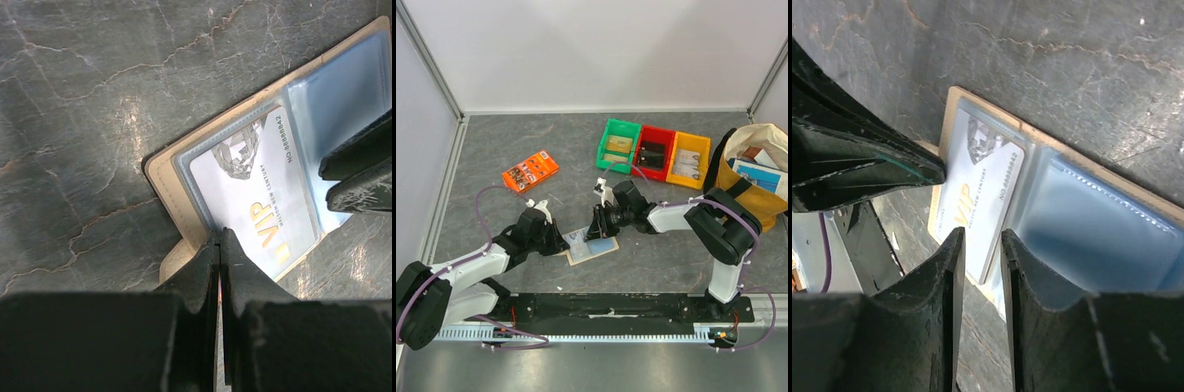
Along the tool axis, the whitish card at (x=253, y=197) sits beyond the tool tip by 2.1 cm.
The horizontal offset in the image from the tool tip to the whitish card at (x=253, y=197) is 1.6 cm right.
